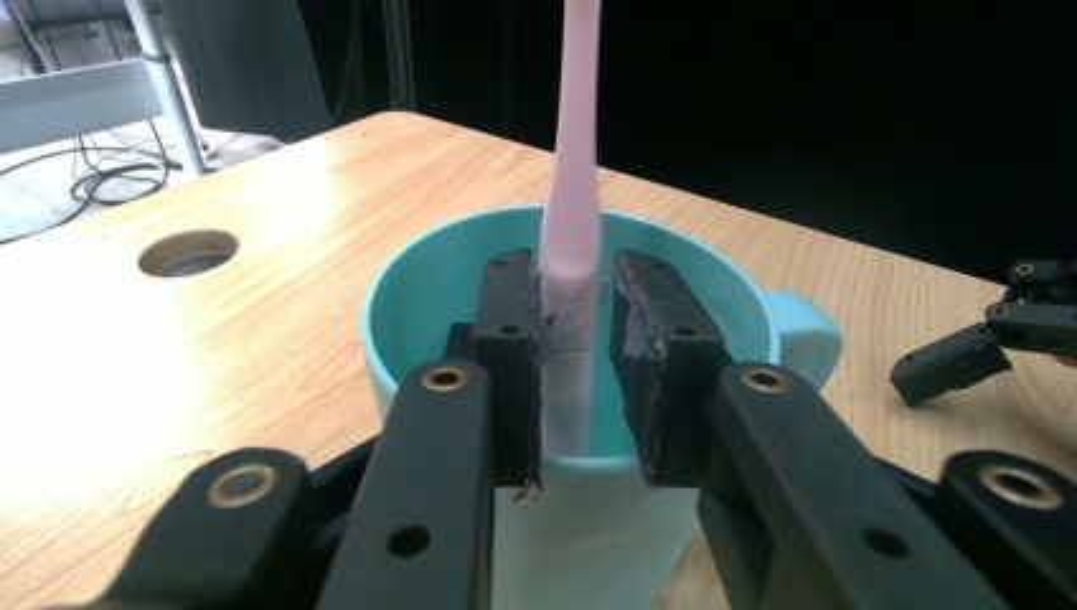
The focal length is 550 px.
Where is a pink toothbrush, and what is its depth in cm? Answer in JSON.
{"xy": [570, 245], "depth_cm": 9.6}
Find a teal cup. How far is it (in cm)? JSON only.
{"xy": [588, 542], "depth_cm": 9.3}
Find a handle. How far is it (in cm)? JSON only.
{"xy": [809, 336], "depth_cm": 13.6}
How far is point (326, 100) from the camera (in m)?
1.488
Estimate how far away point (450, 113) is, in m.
1.344
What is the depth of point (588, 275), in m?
0.097
